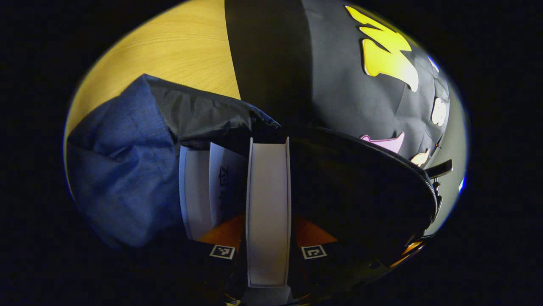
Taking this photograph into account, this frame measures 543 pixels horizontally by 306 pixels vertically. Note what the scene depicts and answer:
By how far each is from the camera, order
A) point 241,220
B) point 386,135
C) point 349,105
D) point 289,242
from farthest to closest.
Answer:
point 386,135 → point 349,105 → point 241,220 → point 289,242

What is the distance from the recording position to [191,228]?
0.311ft

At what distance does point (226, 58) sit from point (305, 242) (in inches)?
13.89

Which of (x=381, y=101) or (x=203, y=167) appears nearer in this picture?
(x=203, y=167)

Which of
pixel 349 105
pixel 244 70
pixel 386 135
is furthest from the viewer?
pixel 386 135

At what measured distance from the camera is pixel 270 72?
0.815 feet

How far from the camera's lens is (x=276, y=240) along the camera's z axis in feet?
0.314

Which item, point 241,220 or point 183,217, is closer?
point 183,217

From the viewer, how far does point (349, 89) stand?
0.862 ft

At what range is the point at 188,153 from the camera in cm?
10.2

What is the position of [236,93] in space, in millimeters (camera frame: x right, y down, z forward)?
(-84, -171, 288)

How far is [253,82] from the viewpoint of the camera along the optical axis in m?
0.273

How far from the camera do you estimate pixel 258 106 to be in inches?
12.84

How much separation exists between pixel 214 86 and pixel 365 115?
0.397 meters

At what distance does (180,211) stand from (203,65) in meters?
0.214

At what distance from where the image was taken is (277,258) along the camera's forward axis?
0.279ft

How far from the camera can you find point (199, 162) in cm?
10.1

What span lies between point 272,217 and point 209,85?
22.1 centimetres

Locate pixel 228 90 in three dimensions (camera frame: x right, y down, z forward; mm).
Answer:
(-91, -158, 248)

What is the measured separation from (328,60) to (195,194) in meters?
0.356

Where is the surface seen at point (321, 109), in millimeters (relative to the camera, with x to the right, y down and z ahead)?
(127, -135, 310)

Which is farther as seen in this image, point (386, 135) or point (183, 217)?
point (386, 135)

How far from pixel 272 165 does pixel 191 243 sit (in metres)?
0.104
